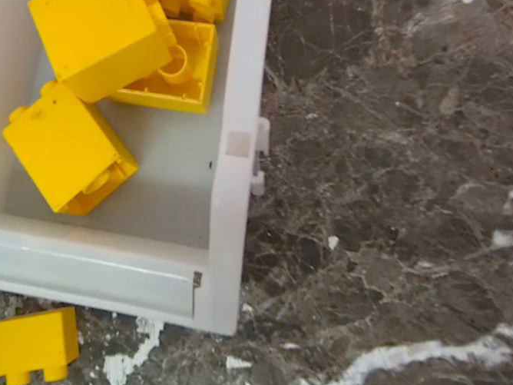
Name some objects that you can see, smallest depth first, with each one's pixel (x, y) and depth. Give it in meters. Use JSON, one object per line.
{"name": "yellow toy block", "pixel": [67, 148], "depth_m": 0.198}
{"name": "yellow toy block", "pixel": [185, 84], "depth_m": 0.214}

